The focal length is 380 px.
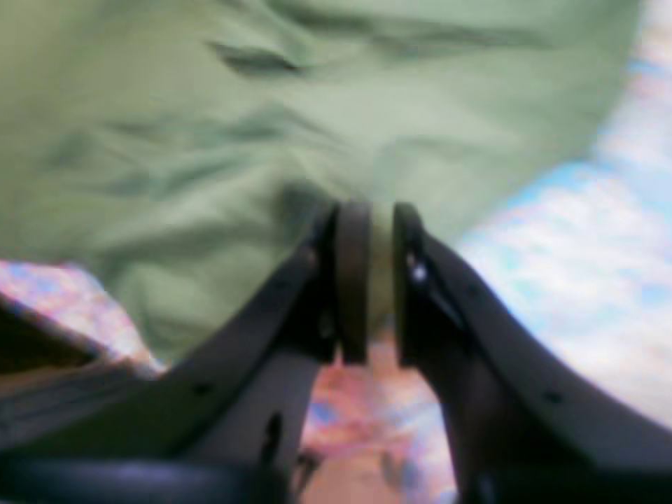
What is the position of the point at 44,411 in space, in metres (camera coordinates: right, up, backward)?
(-0.249, -0.137, -0.353)

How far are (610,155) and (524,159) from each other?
40mm

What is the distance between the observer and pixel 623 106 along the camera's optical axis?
17.0 cm

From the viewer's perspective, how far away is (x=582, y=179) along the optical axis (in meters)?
0.18

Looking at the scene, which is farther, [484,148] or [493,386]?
[484,148]

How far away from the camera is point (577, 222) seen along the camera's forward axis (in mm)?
179

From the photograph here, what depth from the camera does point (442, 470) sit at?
0.20 metres

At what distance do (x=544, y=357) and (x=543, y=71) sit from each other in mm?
179

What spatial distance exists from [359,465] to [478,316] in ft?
0.59

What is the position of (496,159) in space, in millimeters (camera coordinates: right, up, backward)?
(80, 46, -185)

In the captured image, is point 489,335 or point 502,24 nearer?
point 489,335

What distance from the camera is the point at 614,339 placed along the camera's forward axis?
170 mm

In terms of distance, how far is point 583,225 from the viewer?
177mm

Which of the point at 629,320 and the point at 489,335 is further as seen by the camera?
the point at 629,320

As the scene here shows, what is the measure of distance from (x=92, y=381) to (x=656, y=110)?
0.50 metres

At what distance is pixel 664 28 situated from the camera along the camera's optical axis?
164mm

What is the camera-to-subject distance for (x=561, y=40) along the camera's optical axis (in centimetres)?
18.2
